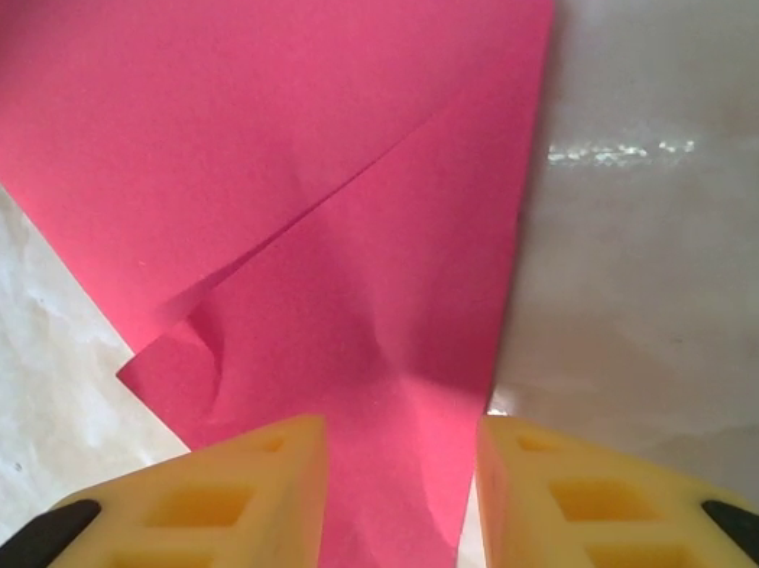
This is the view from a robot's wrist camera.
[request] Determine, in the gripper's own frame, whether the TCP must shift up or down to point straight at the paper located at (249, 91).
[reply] up
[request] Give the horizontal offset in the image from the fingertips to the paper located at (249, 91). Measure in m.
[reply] left: 0.031
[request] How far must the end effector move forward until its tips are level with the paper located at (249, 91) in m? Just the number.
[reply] 0.046
